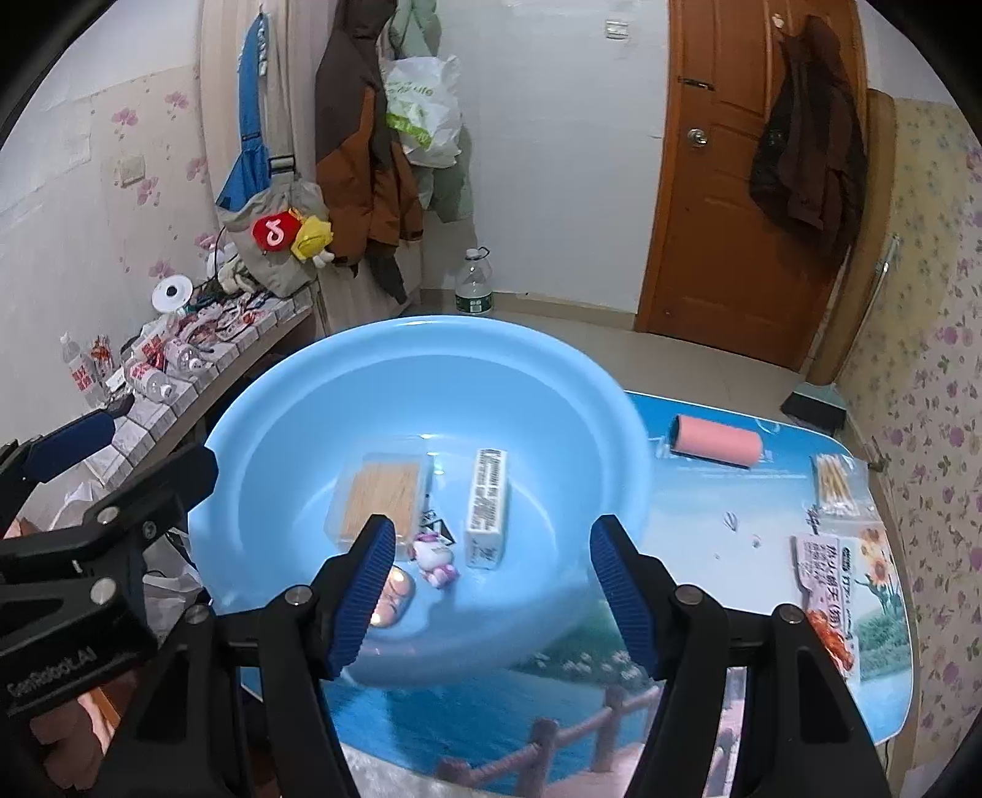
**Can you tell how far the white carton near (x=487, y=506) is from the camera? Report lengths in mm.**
210 millimetres

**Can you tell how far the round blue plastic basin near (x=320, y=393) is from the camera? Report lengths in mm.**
262 millimetres

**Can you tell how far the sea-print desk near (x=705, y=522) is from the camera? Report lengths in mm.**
252 millimetres

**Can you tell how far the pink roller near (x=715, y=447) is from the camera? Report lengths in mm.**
287 millimetres

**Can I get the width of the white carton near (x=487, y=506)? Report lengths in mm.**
22 millimetres

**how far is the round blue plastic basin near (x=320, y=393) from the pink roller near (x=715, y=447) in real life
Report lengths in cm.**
32.9 centimetres

